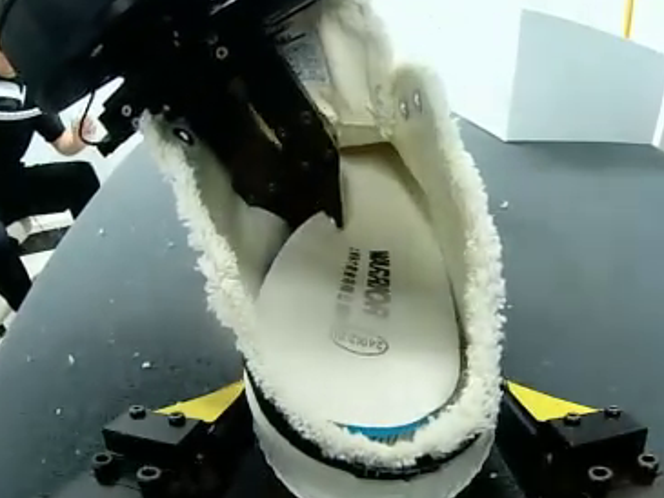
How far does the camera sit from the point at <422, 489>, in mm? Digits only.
76
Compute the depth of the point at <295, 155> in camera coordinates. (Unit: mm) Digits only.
164
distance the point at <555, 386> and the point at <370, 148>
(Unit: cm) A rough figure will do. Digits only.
13
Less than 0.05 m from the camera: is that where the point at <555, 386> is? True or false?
false
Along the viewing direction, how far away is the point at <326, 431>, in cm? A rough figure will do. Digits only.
8
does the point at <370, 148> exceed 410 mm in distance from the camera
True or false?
false
